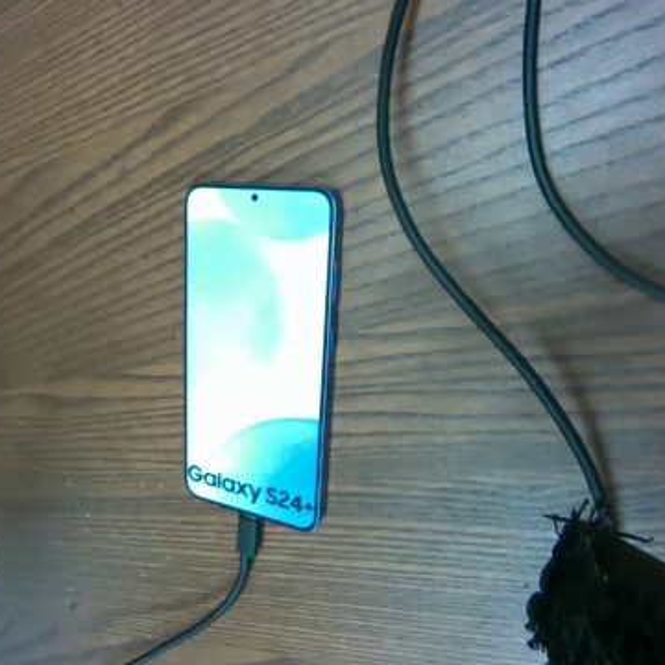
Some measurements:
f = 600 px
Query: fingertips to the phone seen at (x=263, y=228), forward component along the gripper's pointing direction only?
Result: around 7.3 inches
